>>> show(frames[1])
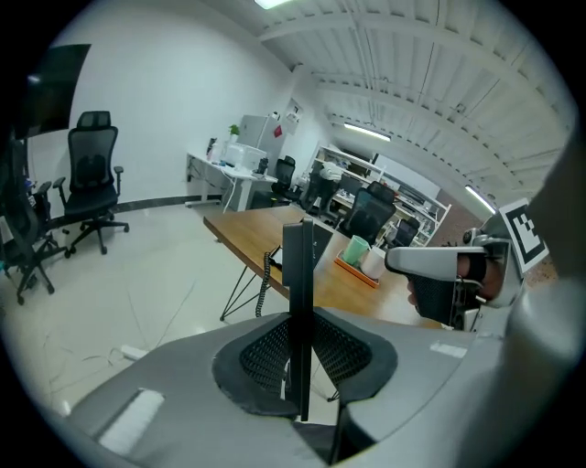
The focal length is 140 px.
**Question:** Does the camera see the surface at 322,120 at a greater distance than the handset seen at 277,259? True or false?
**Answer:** true

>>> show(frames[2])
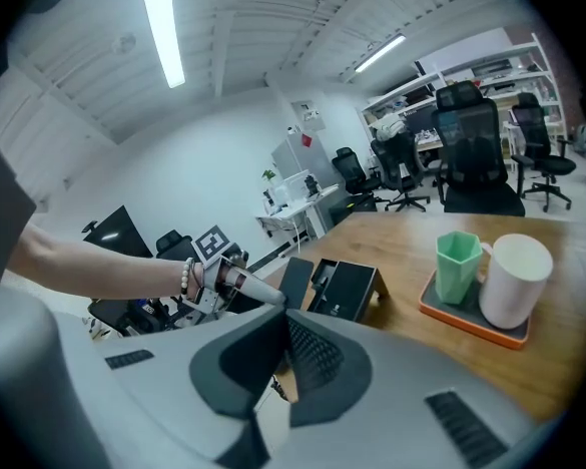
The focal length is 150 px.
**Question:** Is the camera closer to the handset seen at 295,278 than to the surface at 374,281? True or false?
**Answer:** false

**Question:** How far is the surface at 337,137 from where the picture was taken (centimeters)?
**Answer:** 229.1 cm

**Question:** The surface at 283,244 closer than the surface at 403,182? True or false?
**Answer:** false

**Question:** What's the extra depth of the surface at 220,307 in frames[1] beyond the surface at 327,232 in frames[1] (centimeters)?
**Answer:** 37.0 cm

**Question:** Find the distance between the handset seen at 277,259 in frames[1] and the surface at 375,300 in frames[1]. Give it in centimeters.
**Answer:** 31.6 cm

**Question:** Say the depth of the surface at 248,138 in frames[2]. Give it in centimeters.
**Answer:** 184.7 cm

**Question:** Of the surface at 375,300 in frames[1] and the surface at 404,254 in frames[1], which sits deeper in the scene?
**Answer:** the surface at 375,300 in frames[1]

